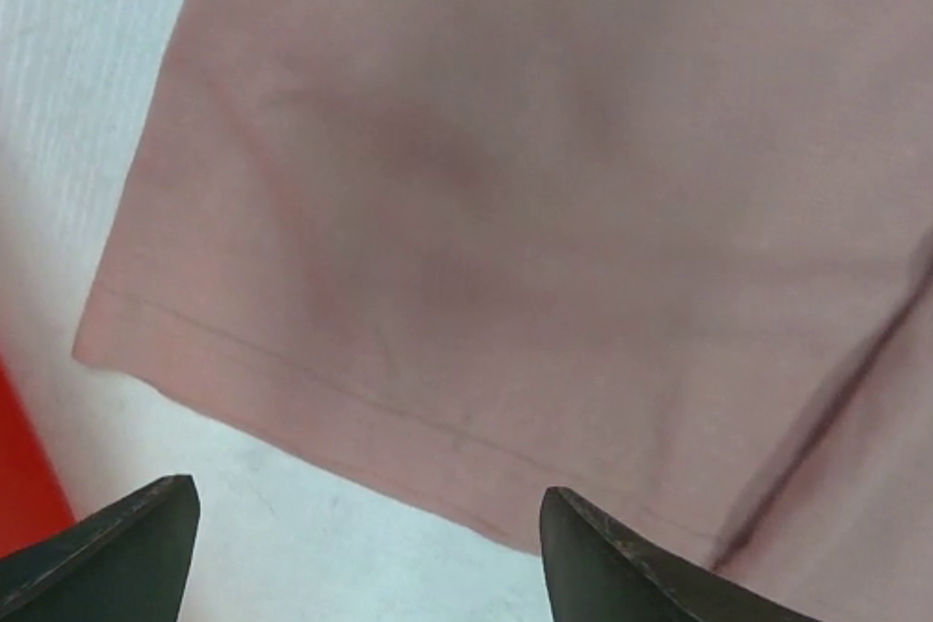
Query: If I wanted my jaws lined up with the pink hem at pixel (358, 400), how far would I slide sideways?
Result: 0.6 cm to the left
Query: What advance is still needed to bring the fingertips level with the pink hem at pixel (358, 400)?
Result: 7.4 cm
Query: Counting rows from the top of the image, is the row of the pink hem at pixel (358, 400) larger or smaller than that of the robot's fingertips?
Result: smaller
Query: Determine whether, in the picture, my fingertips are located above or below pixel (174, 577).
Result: above
